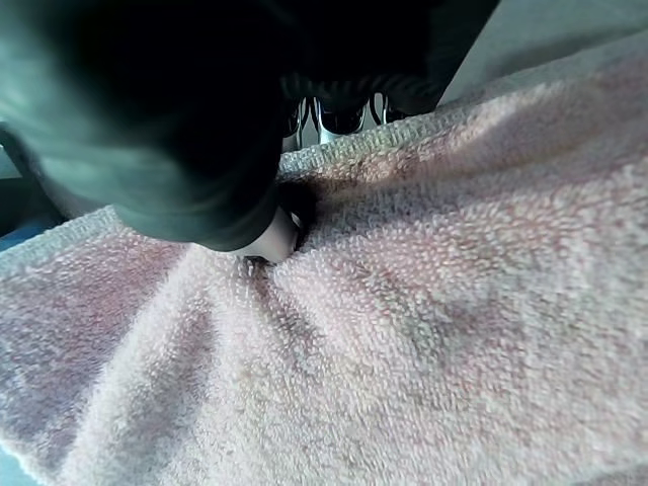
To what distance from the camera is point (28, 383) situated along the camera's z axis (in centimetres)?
10.4

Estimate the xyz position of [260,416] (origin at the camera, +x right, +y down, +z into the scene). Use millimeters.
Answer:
(-14, 47, 95)

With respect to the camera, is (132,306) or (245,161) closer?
(245,161)

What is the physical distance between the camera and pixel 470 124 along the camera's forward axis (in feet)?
0.31

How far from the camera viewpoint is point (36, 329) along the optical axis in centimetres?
10.0

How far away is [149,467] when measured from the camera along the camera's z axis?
0.10 meters

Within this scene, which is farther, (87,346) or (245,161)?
(87,346)

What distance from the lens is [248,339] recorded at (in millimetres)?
94

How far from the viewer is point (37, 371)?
10.3 cm

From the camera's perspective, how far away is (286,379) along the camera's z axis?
9.2cm

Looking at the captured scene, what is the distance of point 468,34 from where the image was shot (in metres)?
0.07

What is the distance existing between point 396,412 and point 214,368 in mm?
54

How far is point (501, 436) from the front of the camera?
3.14 inches

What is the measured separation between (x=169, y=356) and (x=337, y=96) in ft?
0.29

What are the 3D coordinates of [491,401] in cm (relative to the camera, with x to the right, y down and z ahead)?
(4.6, 3.6, 8.0)

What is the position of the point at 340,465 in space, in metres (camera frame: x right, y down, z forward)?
(0.009, 0.057, 0.088)

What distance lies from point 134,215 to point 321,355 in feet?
0.19

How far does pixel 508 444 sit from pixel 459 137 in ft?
0.27

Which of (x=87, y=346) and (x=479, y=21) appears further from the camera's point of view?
(x=87, y=346)

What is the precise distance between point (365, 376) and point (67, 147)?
0.08 m

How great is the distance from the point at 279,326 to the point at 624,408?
0.09m
